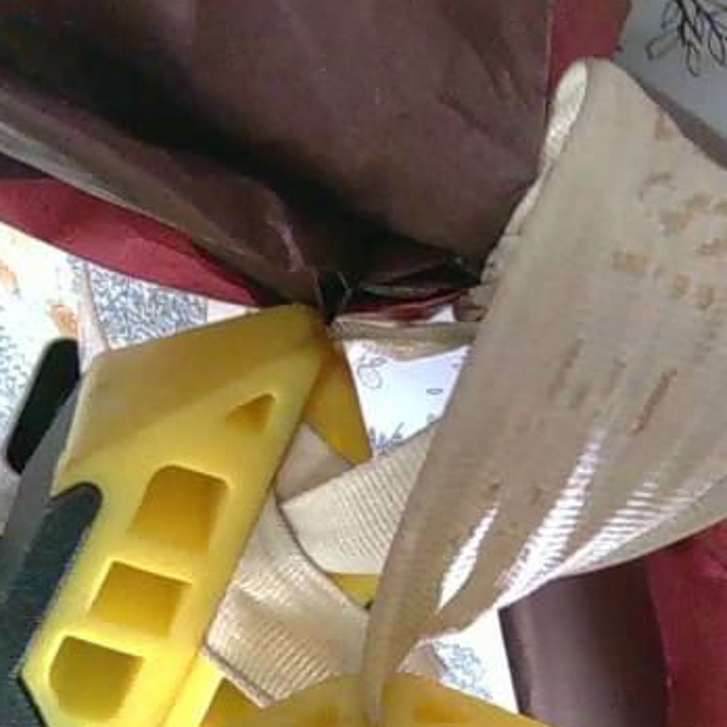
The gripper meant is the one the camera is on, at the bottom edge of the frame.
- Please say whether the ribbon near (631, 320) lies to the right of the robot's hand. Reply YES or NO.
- YES
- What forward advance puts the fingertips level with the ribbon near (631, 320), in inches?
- 0.2 inches.
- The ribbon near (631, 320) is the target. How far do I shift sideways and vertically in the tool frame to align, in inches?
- Right 1.0 inches, up 1.8 inches.
